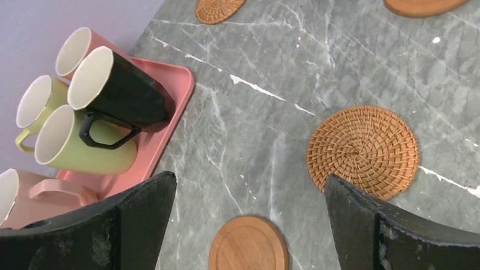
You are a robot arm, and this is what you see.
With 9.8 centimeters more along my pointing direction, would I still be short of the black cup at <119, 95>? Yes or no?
yes
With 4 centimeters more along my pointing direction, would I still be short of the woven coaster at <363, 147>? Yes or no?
yes
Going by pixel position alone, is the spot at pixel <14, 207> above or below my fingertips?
below
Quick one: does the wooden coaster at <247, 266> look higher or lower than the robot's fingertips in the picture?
lower
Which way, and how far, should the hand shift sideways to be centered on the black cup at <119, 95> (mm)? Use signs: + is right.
-159
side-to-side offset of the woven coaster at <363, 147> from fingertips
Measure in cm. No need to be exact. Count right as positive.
10
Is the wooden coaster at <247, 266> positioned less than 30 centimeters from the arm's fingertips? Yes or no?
yes
